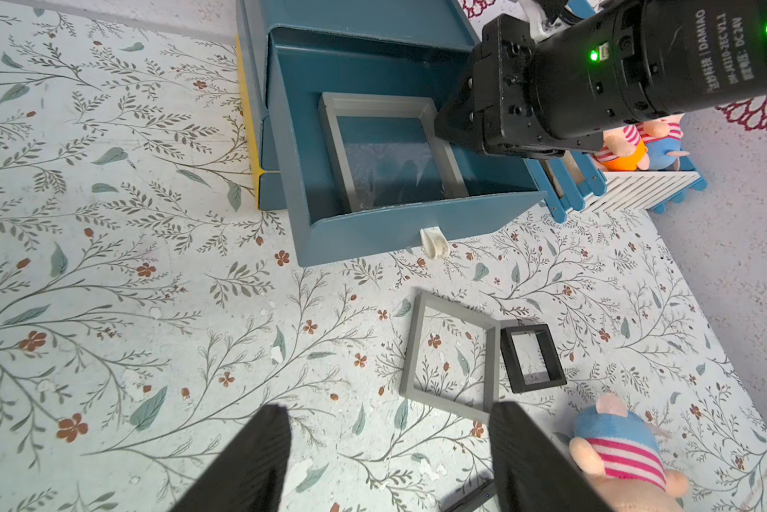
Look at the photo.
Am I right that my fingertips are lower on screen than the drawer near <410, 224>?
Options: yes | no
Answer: yes
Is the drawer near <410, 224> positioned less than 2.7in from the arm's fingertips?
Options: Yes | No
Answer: No
